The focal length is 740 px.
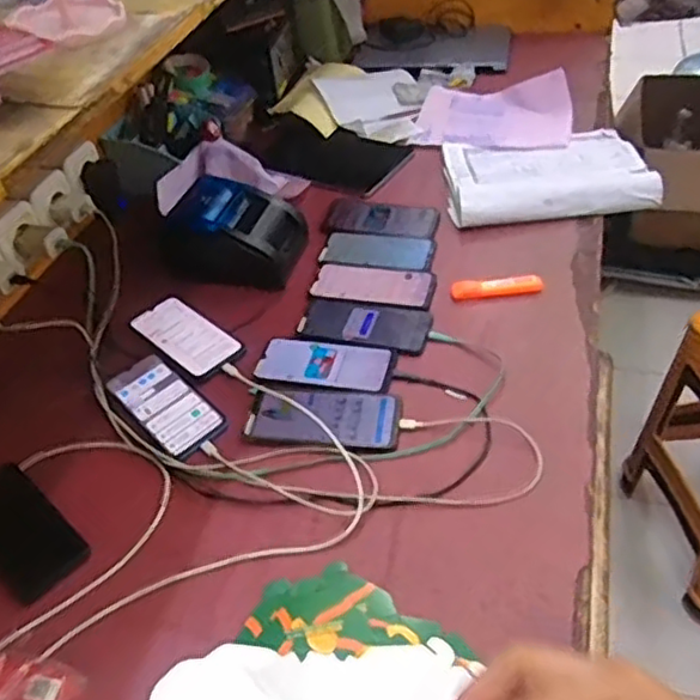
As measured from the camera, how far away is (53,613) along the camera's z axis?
27.72 inches

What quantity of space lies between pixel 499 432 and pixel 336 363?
8.54 inches

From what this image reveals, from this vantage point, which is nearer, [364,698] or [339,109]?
[364,698]

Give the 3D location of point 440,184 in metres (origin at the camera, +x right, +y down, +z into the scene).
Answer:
(0.149, -0.271, 1.197)

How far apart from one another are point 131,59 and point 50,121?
113 millimetres

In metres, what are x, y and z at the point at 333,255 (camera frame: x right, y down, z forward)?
(-0.024, -0.139, 1.075)

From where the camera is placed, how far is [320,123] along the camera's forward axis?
1.35 m

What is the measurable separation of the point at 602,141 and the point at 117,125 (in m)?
0.83

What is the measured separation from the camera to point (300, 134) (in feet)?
4.45

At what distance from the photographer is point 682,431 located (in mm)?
1626

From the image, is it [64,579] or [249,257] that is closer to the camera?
[64,579]

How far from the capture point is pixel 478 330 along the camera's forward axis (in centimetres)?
93.7

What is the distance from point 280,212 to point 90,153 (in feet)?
1.05

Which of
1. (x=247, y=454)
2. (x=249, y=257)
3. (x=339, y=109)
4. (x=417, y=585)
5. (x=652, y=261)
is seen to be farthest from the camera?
(x=652, y=261)

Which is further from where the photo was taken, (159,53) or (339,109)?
(339,109)

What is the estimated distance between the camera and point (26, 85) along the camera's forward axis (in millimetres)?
567

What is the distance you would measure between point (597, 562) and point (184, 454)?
0.44 m

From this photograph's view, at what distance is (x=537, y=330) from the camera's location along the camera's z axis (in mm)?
933

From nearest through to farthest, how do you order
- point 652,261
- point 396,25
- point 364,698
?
1. point 364,698
2. point 396,25
3. point 652,261

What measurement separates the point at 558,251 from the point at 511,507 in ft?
1.50

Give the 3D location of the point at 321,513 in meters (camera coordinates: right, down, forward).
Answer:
(-0.028, 0.162, 0.745)

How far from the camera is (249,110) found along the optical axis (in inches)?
53.15

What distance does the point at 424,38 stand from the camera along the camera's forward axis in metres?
1.61
